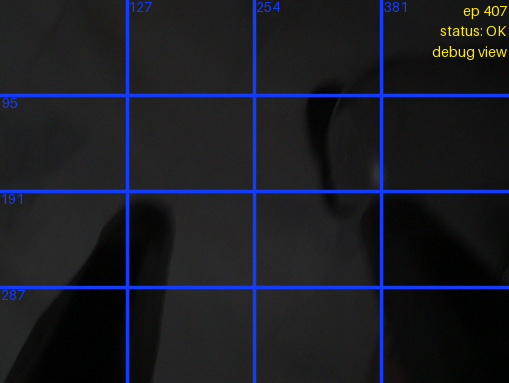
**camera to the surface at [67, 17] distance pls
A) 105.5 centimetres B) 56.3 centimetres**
B

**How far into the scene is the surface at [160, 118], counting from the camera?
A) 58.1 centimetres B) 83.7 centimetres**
A

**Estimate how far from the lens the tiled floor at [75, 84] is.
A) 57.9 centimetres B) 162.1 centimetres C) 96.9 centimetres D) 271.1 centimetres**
A

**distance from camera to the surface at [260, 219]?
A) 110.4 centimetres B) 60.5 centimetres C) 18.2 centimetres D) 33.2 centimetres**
B

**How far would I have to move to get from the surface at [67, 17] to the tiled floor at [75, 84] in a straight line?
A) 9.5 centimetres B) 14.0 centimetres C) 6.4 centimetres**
A

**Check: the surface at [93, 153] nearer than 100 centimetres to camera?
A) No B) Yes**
B

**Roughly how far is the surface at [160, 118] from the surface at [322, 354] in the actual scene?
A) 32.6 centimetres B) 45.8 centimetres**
B

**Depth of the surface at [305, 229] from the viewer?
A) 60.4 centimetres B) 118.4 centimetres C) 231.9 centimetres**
A

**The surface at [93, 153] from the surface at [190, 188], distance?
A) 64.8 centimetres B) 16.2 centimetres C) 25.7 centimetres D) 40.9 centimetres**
B

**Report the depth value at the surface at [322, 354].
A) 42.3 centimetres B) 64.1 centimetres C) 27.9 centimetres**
B

